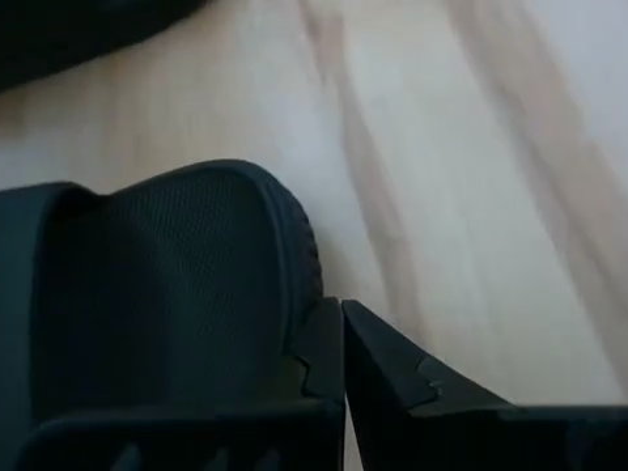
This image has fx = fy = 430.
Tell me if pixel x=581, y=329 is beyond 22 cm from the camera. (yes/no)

No

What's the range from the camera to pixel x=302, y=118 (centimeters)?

Estimated at 15.1 cm.

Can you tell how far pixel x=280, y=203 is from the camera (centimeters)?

Its depth is about 11.3 cm.

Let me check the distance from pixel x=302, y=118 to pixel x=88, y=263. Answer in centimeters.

Best guess: 8.5 cm.

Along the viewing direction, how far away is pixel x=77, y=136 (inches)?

Its depth is about 7.1 in.

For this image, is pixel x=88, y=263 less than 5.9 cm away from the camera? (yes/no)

No

